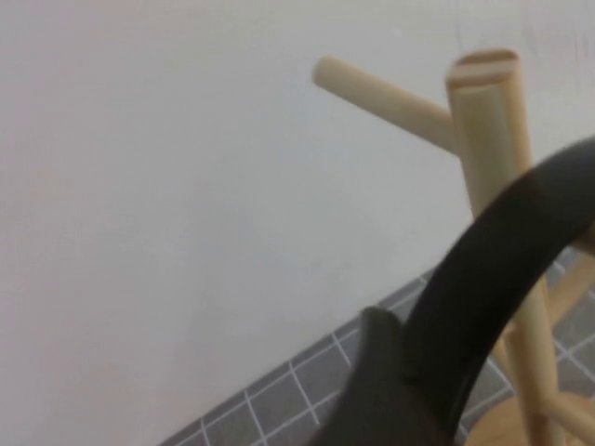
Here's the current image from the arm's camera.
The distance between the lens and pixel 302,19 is 410 millimeters.
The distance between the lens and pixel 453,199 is 537 millimeters.
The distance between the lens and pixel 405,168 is 504 millimeters.
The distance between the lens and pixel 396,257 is 547 millimeters.
